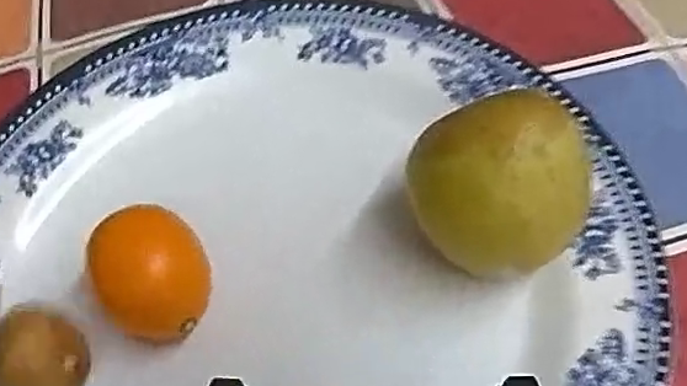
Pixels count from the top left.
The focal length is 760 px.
- If sunlight bounced off a mirror at the yellow-green fruit at 500,178 and landed on the orange at 145,257, which way in the frame would the reflected light travel, right or left?
- left
- In a pixel editor, which arrow, right or left, would you hold to drag a marker placed on the yellow-green fruit at 500,178 over to the orange at 145,257?
- left
